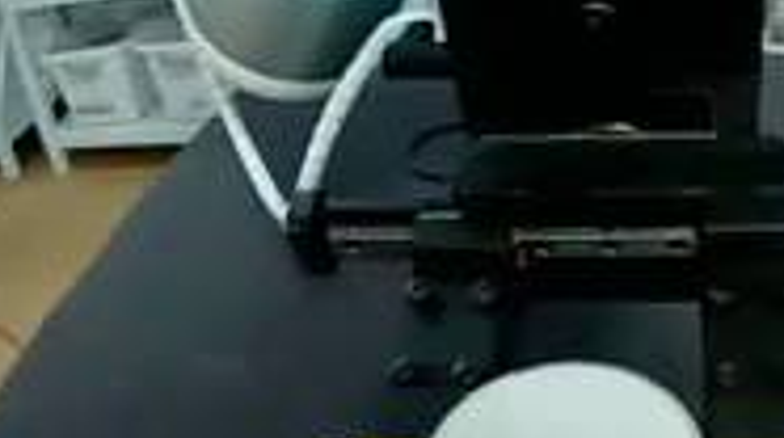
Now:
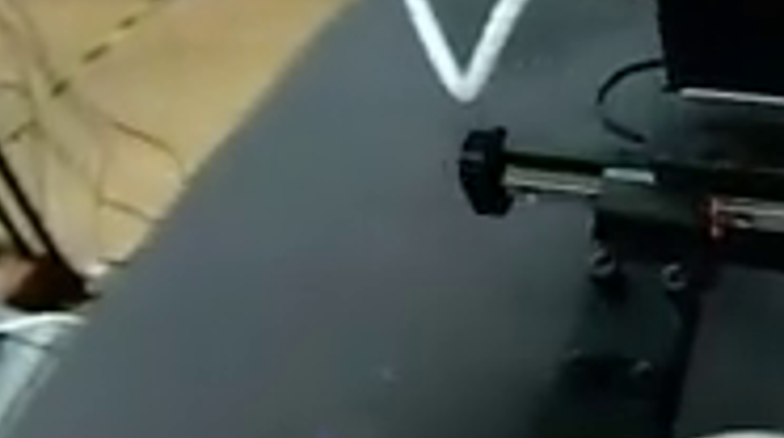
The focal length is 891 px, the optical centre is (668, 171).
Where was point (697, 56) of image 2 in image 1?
[490, 105]
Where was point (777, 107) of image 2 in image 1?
[565, 143]
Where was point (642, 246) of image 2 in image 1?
[454, 271]
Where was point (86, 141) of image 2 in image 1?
out of view
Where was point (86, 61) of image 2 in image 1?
out of view
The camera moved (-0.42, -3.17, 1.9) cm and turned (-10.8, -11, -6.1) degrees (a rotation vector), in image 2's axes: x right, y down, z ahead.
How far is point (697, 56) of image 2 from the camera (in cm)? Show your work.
Same point in image 1: (490, 105)
Lens distortion: small
With the camera's turn undone = (490, 105) rotated by (10.8, 11, 6.1) degrees = (678, -76)
Parallax in y = -76 - 56 = -132 px
Pixels from centre = -76 - 171 = -247 px
Depth = (focal length * move down - pixels from centre * move ahead) / parallax = (891 * (-3.17) - (-247) * 1.9) / (-132) = (-2824.47 - (-469.3)) / (-132) = -2355.17 / (-132) = 17.8 cm
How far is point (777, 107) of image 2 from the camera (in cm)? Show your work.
Same point in image 1: (565, 143)
Lens distortion: small
With the camera's turn undone = (565, 143) rotated by (10.8, 11, 6.1) degrees = (749, -30)
Parallax in y = -30 - 107 = -137 px
Pixels from centre = -30 - 171 = -201 px
Depth = (focal length * move down - pixels from centre * move ahead) / parallax = (891 * (-3.17) - (-201) * 1.9) / (-137) = (-2824.47 - (-381.9)) / (-137) = -2442.57 / (-137) = 17.8 cm
